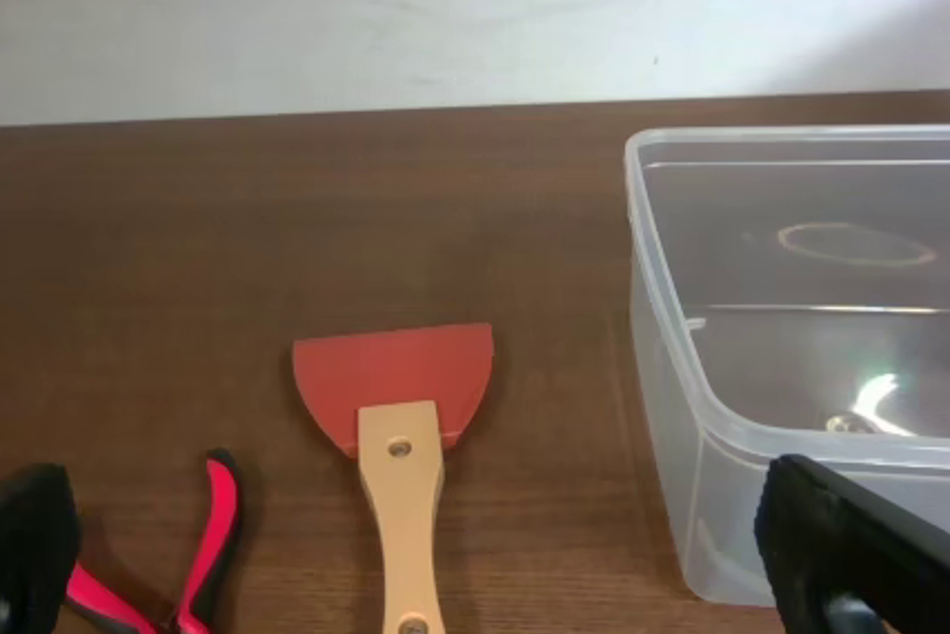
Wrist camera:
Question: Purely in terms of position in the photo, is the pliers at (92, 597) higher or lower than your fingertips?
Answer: Lower

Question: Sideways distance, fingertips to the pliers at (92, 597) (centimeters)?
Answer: Left by 11.6 centimeters

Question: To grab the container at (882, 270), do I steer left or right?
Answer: Right

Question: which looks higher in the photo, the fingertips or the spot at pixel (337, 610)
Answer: The fingertips

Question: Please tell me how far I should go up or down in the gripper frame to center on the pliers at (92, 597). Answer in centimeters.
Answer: Down by 15.2 centimeters

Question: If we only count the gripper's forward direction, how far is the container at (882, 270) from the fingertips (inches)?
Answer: 9.2 inches

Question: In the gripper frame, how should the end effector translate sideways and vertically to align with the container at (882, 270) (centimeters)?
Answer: Right by 22.1 centimeters and down by 9.1 centimeters

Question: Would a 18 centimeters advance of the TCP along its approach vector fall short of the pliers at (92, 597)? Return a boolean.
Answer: False

